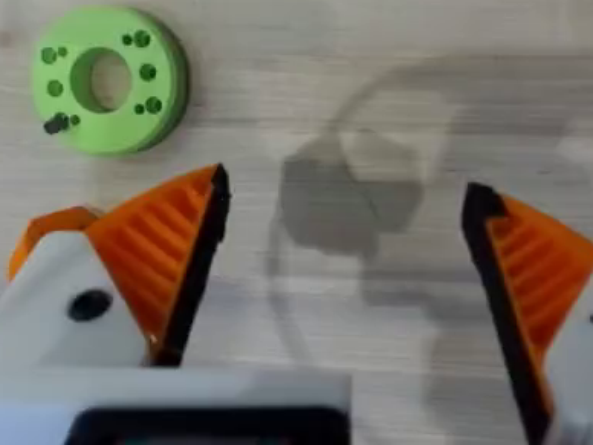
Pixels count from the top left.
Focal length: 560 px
check: width of the bright-green disc < 150 mm?
a) No b) Yes
Answer: b)
